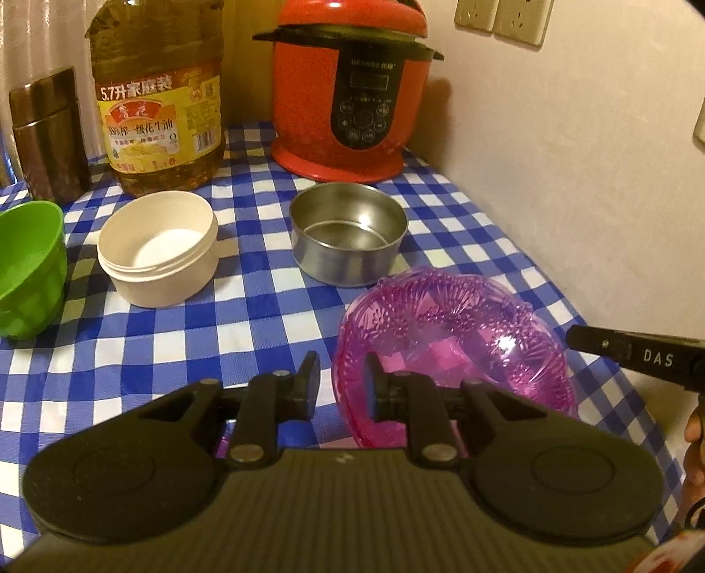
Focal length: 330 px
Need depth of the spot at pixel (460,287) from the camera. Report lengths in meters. Approx. 0.263 meters.
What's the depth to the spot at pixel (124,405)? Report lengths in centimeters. Approx. 18.7 centimeters.
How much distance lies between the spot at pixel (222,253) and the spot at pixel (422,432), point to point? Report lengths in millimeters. Approx. 291 millimeters.
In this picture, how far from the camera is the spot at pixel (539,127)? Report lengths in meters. Approx. 0.323 meters.
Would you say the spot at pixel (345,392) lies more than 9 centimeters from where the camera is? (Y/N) Y.
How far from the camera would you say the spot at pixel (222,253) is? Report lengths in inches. Approx. 12.4 inches.
